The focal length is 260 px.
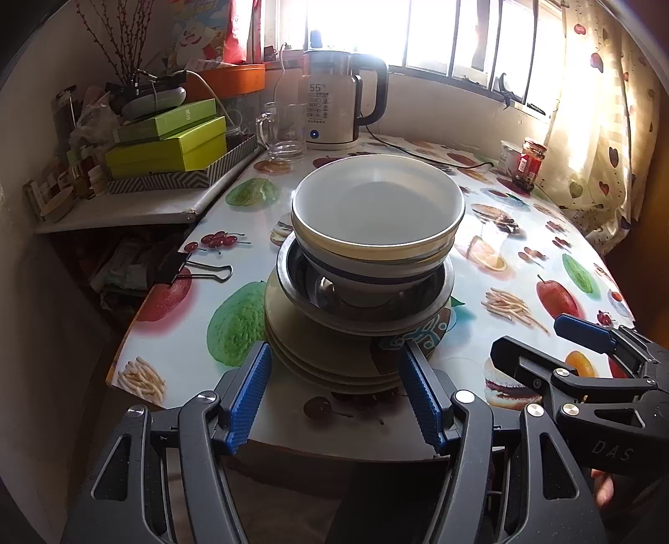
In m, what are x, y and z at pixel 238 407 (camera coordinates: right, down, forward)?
(-0.031, 0.042, 0.074)

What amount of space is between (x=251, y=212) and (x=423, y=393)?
1.042 ft

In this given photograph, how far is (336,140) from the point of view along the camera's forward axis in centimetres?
50.9

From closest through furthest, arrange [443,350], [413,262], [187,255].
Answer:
[413,262] < [443,350] < [187,255]

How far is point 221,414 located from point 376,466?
0.416 feet

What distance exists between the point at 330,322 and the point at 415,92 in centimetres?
74.7

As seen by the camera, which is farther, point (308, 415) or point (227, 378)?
point (308, 415)

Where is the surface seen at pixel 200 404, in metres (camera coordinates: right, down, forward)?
(-0.044, 0.041, 0.070)

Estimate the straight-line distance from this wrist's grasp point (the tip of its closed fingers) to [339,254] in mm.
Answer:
49

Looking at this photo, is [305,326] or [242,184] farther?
[242,184]

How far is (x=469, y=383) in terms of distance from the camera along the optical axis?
0.177m

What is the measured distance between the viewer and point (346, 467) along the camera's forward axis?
5.50 inches

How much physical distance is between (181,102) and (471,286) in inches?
22.86

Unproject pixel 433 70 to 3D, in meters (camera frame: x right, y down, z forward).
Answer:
(0.300, -0.625, 0.528)

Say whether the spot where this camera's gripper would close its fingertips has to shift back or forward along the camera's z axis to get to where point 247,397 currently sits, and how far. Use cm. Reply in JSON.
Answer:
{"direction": "back", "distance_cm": 4.7}

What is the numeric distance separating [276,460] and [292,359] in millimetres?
74

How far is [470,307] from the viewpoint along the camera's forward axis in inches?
9.13

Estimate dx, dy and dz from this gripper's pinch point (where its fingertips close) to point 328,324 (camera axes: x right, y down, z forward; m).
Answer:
(-0.002, -0.010, 0.014)

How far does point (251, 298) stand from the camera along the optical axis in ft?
0.763

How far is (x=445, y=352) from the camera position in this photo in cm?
19.8

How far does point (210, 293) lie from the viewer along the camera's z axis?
0.769 feet

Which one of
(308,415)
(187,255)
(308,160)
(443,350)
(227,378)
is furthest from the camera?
(308,160)

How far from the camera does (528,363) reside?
0.306 ft

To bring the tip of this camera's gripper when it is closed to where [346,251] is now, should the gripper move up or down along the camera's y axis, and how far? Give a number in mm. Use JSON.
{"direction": "up", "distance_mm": 50}

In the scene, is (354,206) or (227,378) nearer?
(227,378)

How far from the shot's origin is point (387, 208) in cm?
17.4

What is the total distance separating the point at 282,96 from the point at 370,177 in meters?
0.623
